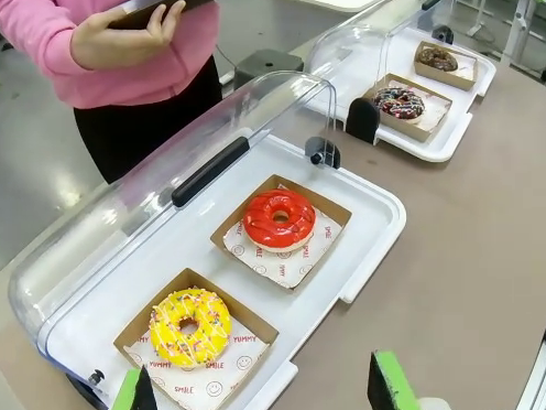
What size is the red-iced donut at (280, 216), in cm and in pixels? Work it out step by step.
True size ≈ 9.2 cm
Edges: (243, 220), (315, 220)
Apparent size = 315 - 243 = 72 px
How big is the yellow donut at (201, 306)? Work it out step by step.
True size ≈ 9.0 cm
Edges: (150, 327), (230, 327)
Apparent size = 230 - 150 = 80 px
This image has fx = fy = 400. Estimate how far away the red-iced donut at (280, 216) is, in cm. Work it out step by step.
Depth = focal length * true size / apparent size = 400 * 9.2 / 72 = 51.1 cm
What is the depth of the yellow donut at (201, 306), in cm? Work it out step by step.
Depth = focal length * true size / apparent size = 400 * 9.0 / 80 = 45.0 cm
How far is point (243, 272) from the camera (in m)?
0.504
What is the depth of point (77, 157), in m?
1.969
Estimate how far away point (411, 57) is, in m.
0.785
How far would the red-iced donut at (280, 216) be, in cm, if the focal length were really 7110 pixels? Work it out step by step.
Depth = focal length * true size / apparent size = 7110 * 9.2 / 72 = 908.5 cm
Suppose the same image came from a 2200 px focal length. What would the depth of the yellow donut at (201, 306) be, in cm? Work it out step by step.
Depth = focal length * true size / apparent size = 2200 * 9.0 / 80 = 247.5 cm
